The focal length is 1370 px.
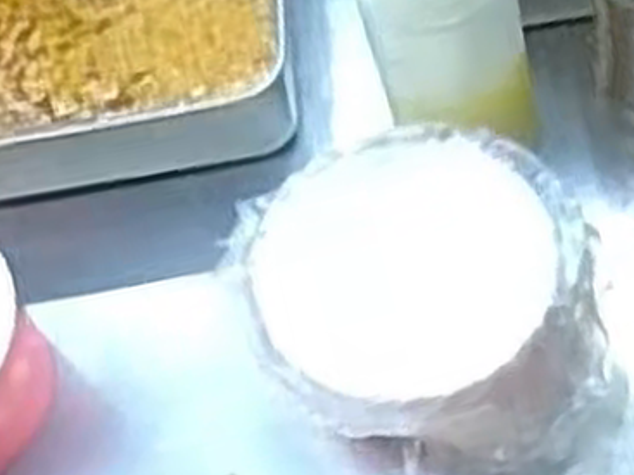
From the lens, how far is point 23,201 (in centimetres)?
71.8

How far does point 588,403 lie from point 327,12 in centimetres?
29.1

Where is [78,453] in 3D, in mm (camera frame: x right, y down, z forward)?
(-108, 100, 661)

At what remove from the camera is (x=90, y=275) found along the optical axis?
2.237 ft

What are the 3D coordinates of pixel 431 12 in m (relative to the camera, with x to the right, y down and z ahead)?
(0.045, -0.089, 0.543)

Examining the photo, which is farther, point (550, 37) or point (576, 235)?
point (550, 37)

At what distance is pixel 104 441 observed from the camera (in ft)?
2.173

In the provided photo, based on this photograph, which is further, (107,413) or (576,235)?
(107,413)

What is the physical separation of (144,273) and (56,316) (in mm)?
46

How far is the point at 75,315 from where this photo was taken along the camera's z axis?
26.66 inches

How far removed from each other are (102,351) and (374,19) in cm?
21.9

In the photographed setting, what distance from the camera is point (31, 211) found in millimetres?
717

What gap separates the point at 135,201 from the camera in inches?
28.18

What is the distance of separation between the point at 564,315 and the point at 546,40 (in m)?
0.216

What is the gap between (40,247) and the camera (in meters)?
0.699

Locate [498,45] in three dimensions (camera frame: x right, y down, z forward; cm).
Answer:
(7.9, -8.4, 59.6)

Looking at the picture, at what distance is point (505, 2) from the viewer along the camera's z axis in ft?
1.879

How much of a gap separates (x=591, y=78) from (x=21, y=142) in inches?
11.13

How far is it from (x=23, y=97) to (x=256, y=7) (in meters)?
0.123

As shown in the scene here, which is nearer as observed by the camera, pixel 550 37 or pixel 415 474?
pixel 415 474

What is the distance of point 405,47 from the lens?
21.92 inches
